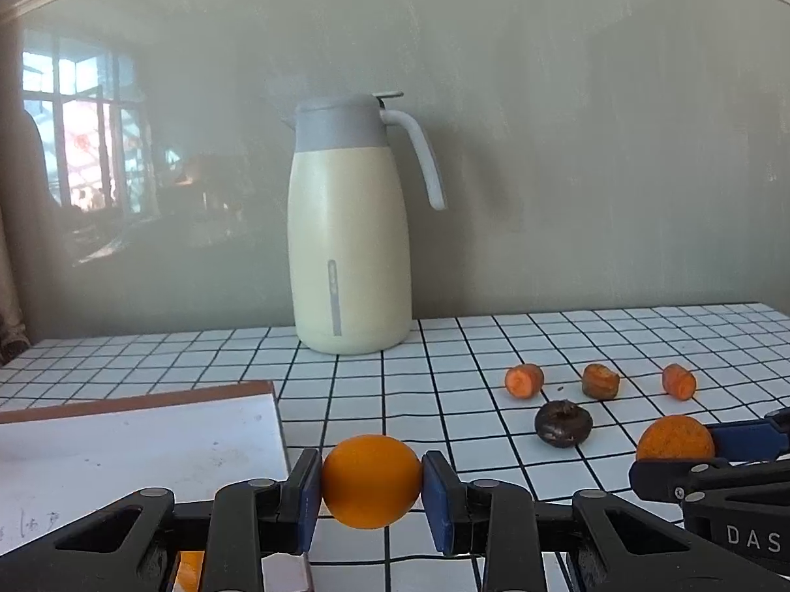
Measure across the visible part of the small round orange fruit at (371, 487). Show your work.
Physical span ≈ 2.8 cm
Endpoints: (371, 434), (371, 528)
Span in pixels = 528 - 434 = 94 px
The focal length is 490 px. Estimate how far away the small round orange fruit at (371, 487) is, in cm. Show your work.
Depth = focal length * physical span / span in pixels = 490 * 2.8 / 94 = 14.6 cm
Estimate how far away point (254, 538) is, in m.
0.08
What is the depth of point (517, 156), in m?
0.58
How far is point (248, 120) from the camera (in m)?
0.57
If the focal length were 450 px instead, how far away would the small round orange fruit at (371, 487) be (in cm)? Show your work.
Depth = focal length * physical span / span in pixels = 450 * 2.8 / 94 = 13.4 cm
